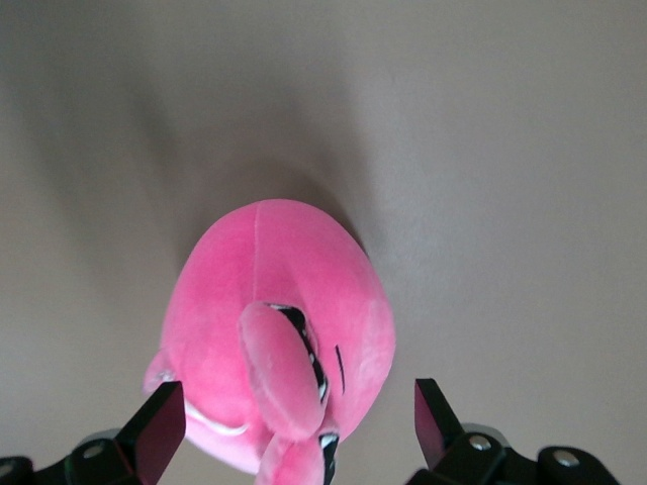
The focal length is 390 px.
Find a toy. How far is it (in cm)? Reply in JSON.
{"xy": [277, 344], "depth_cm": 16.4}
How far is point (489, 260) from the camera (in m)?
0.310
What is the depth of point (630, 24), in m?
0.271
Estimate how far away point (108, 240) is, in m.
0.325
